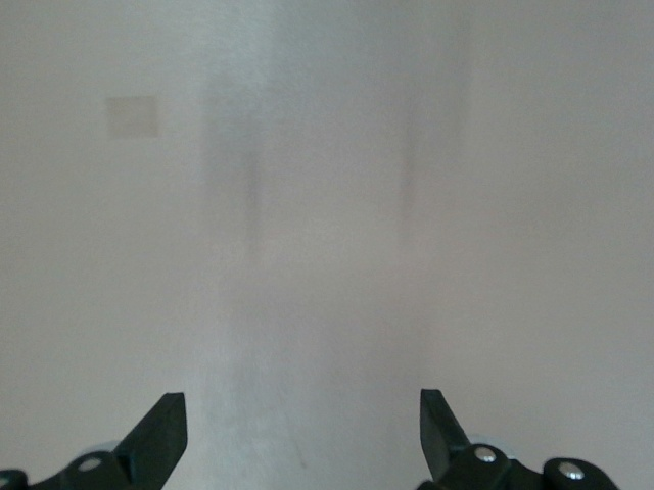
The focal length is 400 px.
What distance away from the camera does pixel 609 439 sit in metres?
0.288

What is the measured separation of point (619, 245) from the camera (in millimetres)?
269

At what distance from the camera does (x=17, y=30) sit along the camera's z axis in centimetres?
22.1

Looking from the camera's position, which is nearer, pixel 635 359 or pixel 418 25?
pixel 418 25

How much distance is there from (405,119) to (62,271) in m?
0.232

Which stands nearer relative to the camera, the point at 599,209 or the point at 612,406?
the point at 599,209

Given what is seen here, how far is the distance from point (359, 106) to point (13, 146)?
20.5cm

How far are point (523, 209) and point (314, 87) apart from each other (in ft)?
0.516

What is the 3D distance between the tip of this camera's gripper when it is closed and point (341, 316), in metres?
0.100

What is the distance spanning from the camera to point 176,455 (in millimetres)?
141

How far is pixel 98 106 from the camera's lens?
23.0cm

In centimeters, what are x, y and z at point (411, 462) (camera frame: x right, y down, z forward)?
(5.7, 15.1, 27.7)

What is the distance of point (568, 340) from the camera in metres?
0.276

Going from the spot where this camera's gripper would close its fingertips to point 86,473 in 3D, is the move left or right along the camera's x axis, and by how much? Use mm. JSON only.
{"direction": "left", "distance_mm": 52}

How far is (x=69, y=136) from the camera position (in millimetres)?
231

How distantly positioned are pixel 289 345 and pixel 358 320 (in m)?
0.048

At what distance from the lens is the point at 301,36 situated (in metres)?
0.235

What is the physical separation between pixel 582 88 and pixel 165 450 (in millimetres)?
303

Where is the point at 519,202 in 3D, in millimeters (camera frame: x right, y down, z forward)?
(125, -31, 261)

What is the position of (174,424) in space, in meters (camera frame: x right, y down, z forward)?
(-0.055, 0.062, 0.140)

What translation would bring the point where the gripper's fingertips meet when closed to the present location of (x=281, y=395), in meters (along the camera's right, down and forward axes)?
(-0.022, 0.036, 0.101)

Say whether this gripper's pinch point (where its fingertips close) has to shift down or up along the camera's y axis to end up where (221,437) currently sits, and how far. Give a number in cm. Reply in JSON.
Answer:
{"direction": "down", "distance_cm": 6.5}

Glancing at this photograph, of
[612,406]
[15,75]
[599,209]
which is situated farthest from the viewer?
[612,406]

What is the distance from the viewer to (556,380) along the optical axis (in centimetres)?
27.9

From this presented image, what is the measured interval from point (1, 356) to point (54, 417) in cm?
5.0

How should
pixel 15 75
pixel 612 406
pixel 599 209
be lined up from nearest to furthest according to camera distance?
pixel 15 75
pixel 599 209
pixel 612 406

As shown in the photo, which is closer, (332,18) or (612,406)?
(332,18)
